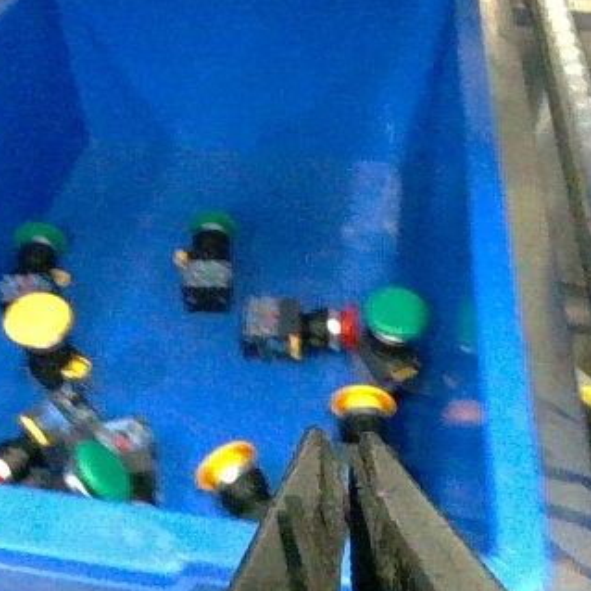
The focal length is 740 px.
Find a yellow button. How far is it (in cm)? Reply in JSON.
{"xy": [36, 321], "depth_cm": 46.6}
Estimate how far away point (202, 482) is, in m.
0.414
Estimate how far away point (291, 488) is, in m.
0.083
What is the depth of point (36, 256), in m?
0.540
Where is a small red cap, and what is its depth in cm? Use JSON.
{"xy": [328, 328], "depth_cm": 49.1}
